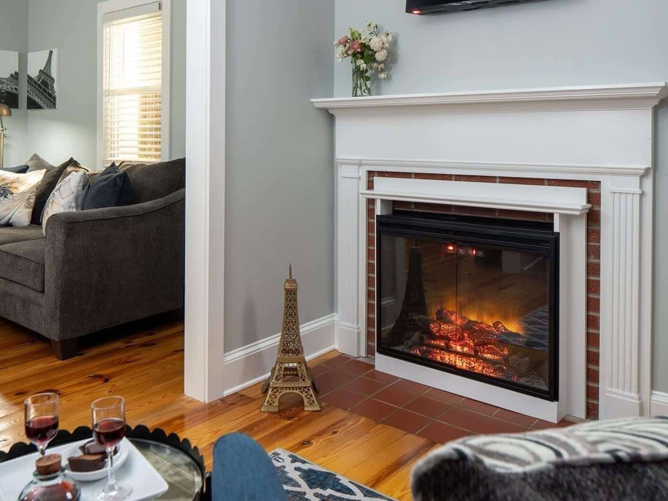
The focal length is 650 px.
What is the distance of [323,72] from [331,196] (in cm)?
64

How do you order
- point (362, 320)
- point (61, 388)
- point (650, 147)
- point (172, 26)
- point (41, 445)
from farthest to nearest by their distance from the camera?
point (172, 26), point (362, 320), point (61, 388), point (650, 147), point (41, 445)

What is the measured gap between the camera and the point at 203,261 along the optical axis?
2.76 m

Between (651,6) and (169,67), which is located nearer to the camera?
(651,6)

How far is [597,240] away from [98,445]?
6.82 feet

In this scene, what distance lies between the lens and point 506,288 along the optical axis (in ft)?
9.02

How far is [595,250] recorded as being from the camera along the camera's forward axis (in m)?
2.61

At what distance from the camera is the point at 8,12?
5.85 meters

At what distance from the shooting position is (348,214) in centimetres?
337

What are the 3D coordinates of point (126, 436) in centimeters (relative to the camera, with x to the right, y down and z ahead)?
(-46, 41, 141)

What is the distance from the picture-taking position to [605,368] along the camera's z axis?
2.61 meters

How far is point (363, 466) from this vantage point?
2.26m

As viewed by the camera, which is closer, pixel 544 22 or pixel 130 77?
pixel 544 22

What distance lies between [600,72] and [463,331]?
47.2 inches

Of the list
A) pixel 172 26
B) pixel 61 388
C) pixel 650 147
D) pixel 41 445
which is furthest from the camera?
pixel 172 26

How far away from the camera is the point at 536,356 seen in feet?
8.83

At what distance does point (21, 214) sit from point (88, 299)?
1.53m

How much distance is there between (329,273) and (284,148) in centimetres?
76

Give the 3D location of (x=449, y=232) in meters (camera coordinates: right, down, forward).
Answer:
(0.50, -0.08, 2.86)

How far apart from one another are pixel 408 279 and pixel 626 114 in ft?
3.79

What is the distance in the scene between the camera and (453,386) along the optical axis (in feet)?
9.66

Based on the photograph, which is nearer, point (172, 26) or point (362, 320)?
point (362, 320)

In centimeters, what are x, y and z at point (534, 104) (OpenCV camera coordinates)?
(80, -59, 264)
